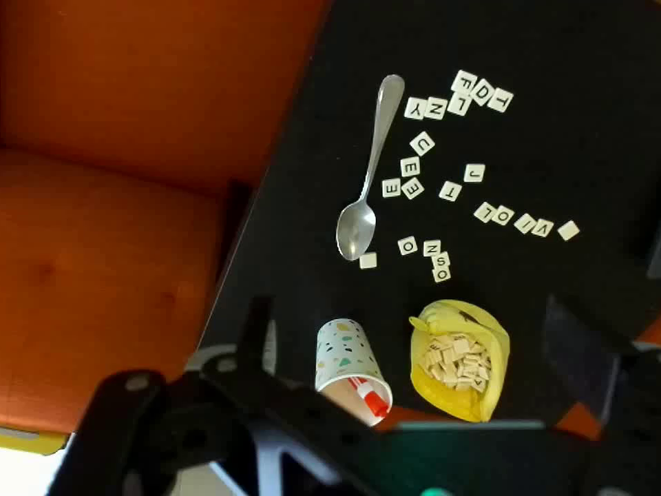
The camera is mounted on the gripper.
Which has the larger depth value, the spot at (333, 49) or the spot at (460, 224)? the spot at (460, 224)
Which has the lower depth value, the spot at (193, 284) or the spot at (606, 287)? the spot at (606, 287)
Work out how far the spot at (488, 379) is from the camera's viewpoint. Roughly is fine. around 655 mm
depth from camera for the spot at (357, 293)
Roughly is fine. around 605 mm
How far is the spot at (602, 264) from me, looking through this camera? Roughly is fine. around 619 mm
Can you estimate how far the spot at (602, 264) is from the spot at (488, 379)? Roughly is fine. around 198 mm
